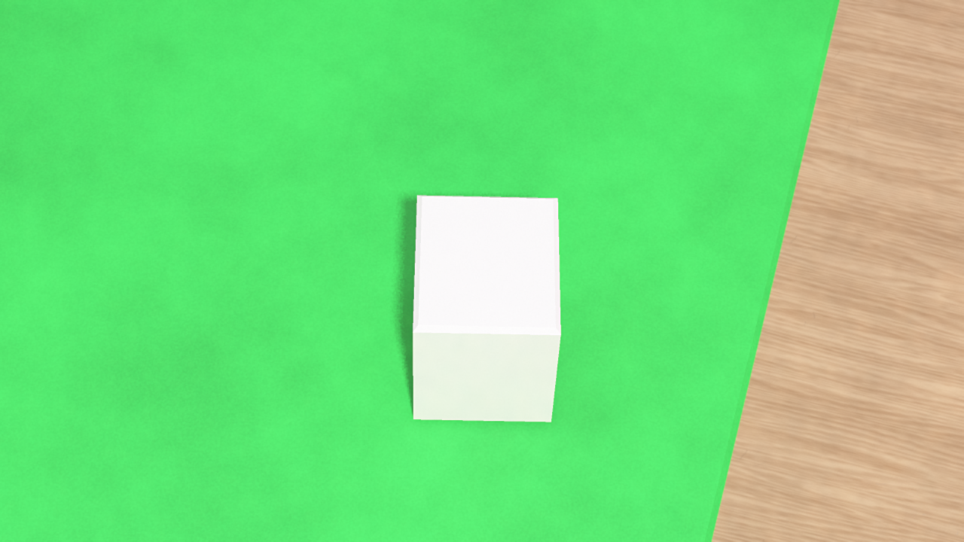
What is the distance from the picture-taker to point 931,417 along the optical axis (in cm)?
138.0

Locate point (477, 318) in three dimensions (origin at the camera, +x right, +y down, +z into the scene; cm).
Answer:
(-0.1, 1.3, 51.6)

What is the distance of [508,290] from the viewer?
52.2 centimetres

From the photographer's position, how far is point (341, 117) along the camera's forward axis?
2.030 feet

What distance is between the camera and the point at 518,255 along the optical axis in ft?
1.73

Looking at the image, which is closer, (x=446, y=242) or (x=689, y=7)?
(x=446, y=242)

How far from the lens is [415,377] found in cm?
53.4

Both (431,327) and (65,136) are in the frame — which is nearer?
(431,327)

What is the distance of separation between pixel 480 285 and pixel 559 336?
0.086ft

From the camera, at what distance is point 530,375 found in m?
0.53

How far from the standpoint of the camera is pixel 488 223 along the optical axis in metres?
0.53

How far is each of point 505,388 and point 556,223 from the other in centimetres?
4.9

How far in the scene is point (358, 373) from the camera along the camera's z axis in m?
0.56

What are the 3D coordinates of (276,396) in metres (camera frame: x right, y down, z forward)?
(-0.060, 0.037, 0.558)

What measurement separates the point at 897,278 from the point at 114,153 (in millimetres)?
948

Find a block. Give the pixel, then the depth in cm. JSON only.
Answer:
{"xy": [486, 308], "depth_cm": 51.8}

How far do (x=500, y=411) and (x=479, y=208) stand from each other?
6.0 cm

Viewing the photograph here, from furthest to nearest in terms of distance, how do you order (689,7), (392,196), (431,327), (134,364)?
(689,7) → (392,196) → (134,364) → (431,327)
